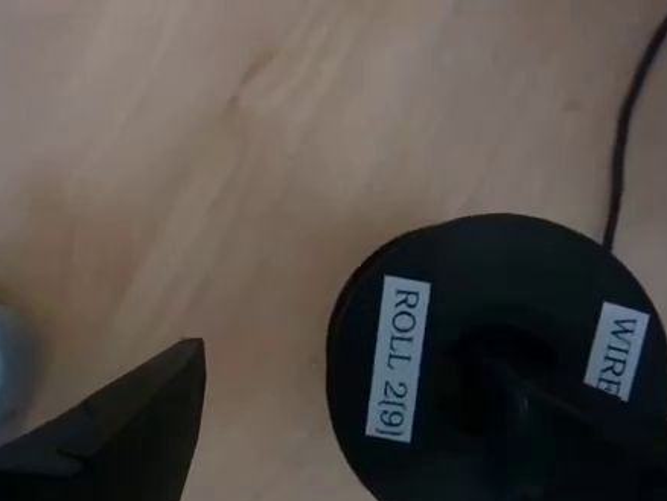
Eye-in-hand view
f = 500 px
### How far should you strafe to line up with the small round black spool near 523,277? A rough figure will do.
Close to 4 cm to the right.

